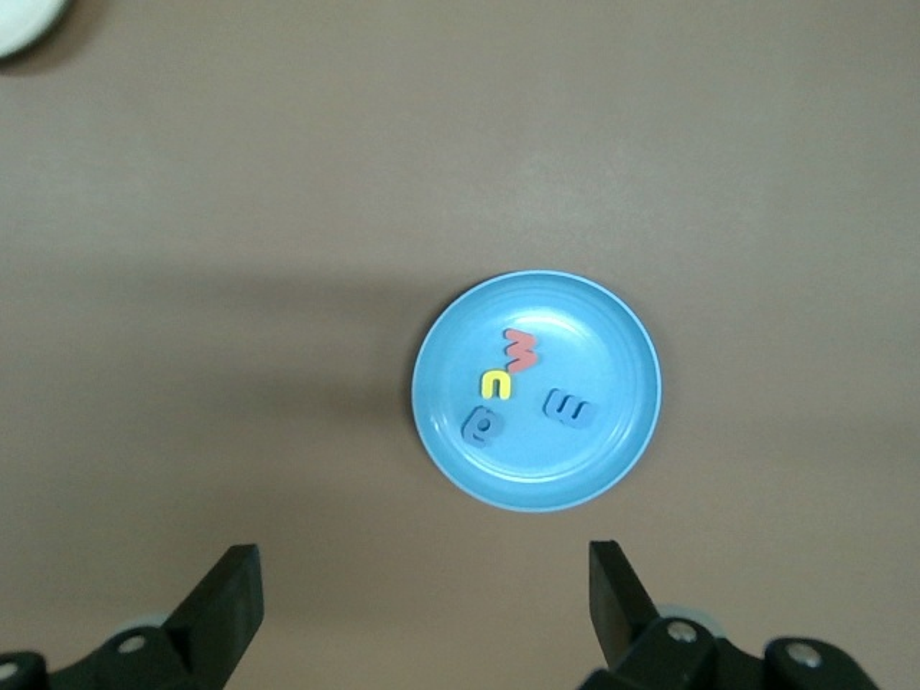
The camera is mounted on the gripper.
Q1. Is the tool tip left of the blue plate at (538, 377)? Answer yes or no.
A1. Yes

Q2. Would the blue plate remain out ahead of the end effector after it moves 6 inches forward? Answer yes or no.
A2. Yes

